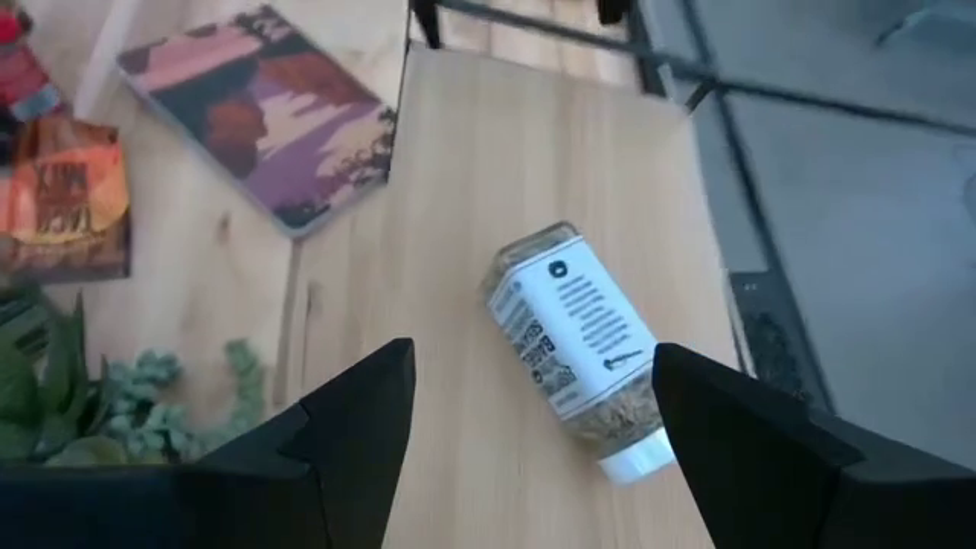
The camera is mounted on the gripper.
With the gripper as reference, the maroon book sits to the left.
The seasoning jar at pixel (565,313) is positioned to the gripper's right.
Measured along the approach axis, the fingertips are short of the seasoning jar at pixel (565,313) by 4 inches.
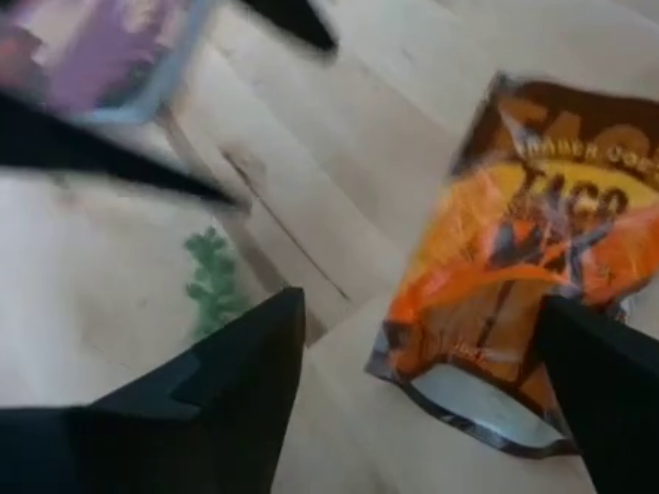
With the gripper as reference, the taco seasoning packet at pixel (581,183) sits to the right.
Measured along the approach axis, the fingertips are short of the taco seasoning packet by 2 inches.
